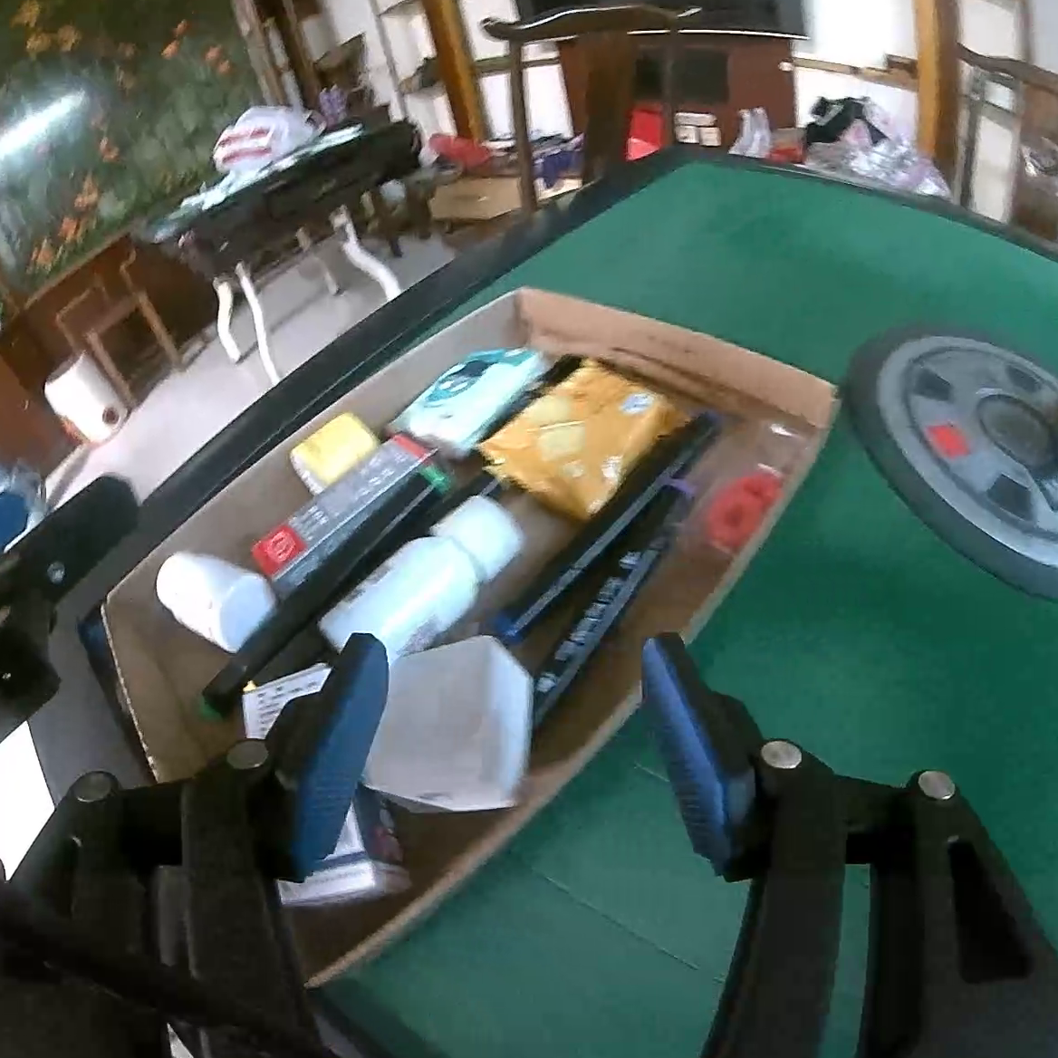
If the camera had to dodge the box at (165,666), which way should it dodge, right or left? Answer: Right
If the box at (165,666) is the target, which direction of camera turn would worsen the aim, left or right? Answer: Right
